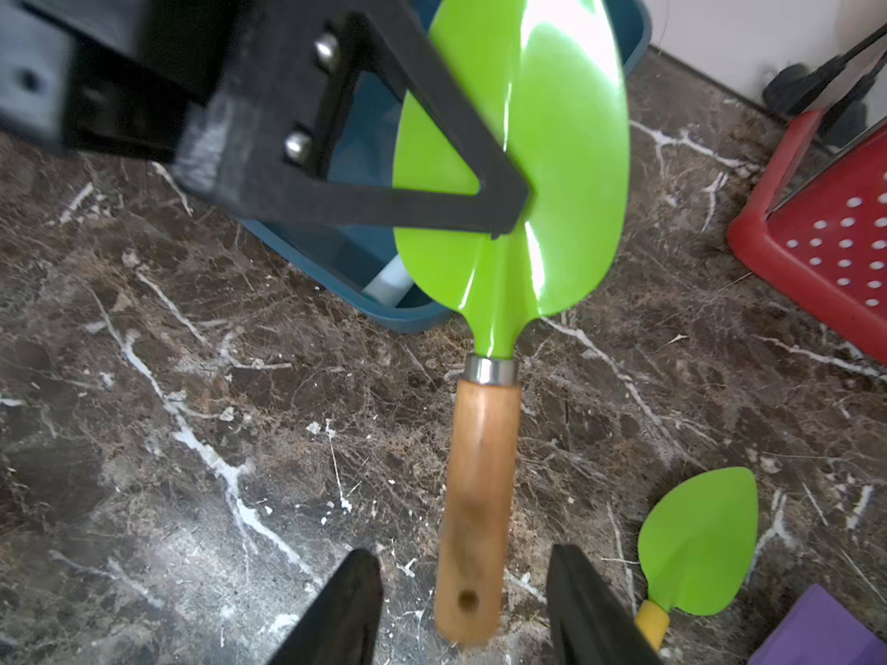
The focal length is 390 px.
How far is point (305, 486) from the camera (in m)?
0.275
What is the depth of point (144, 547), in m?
0.258
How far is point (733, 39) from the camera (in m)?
0.410
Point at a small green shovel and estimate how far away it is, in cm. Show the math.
Pixel: (695, 546)
Endpoints: (639, 557), (752, 560)
Apparent span = √((752 − 639)² + (560 − 557)²) = 113 px
Actual span ≈ 7.7 cm
Depth = focal length × actual span / apparent span = 390 × 7.7 / 113 = 26.6 cm
